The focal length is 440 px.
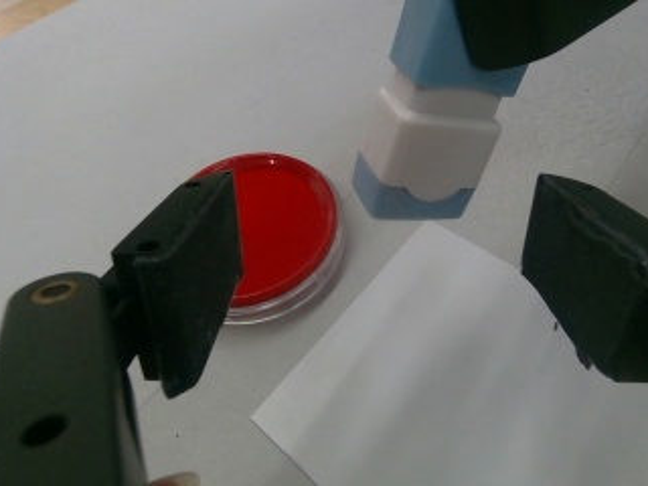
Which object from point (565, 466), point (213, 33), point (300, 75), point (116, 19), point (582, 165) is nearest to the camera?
point (565, 466)

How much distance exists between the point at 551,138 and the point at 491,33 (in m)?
0.166

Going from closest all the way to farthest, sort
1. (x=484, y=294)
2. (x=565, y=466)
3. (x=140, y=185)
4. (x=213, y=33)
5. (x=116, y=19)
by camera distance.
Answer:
1. (x=565, y=466)
2. (x=484, y=294)
3. (x=140, y=185)
4. (x=213, y=33)
5. (x=116, y=19)

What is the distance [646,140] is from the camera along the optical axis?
199 millimetres

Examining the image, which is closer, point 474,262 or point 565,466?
point 565,466

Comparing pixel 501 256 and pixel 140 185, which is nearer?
pixel 501 256

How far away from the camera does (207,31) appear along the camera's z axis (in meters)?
0.303

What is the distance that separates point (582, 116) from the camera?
213 millimetres

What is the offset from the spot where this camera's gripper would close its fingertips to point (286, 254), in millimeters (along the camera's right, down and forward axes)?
(-27, 9, 67)

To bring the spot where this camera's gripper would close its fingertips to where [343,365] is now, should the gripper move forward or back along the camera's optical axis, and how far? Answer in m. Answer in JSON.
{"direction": "forward", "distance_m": 0.051}

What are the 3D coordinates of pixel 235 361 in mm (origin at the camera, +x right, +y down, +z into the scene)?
(-32, 44, 165)

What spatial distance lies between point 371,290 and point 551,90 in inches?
6.08

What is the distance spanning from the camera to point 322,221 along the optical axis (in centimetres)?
18.0

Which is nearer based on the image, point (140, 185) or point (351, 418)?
point (351, 418)

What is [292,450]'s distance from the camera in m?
0.145

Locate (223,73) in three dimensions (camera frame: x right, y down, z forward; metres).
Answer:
(-0.060, -0.103, 0.272)

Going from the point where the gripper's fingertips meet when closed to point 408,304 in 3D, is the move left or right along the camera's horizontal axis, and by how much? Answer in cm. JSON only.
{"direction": "right", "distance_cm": 2.0}

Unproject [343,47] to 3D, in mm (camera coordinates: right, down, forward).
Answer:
(12, -121, 272)

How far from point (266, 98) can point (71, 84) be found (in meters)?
0.131

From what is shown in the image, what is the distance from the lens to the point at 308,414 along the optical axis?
150mm

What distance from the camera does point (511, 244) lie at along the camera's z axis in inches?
6.97

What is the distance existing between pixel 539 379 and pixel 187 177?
181 mm

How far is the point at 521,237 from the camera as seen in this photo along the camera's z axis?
0.178 m

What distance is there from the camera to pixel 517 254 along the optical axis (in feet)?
0.572

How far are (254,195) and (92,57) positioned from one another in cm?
19.2

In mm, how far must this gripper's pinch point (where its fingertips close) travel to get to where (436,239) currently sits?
84

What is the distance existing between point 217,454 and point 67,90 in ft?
0.807
